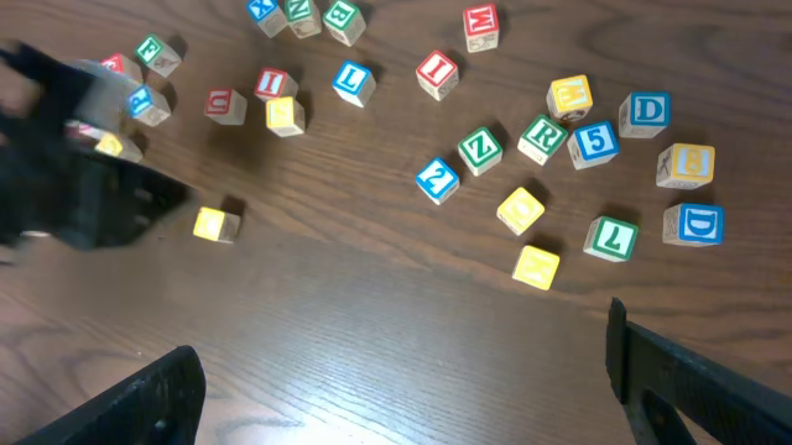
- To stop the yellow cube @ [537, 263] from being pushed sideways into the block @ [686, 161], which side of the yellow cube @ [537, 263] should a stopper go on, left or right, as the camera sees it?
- Right.
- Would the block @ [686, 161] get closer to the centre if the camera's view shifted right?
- Yes.
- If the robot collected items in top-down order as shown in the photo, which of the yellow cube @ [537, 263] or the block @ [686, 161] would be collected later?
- The yellow cube.
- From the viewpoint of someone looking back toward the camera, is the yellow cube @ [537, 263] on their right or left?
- Left.
